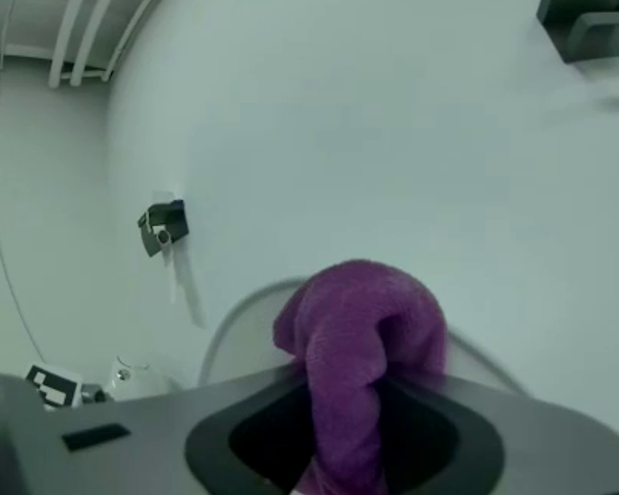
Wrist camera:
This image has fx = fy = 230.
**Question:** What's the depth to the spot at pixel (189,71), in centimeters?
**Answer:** 65.9 centimeters.

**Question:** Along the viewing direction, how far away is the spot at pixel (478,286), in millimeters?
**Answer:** The depth is 292 millimeters.

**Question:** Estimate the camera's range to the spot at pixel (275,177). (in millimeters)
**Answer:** About 489 millimeters from the camera.

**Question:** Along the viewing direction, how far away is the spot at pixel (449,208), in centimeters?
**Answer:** That's 30.6 centimeters.

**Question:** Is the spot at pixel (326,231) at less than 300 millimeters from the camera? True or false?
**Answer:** False

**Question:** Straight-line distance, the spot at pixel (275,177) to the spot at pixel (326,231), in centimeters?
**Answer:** They're about 16.8 centimeters apart.

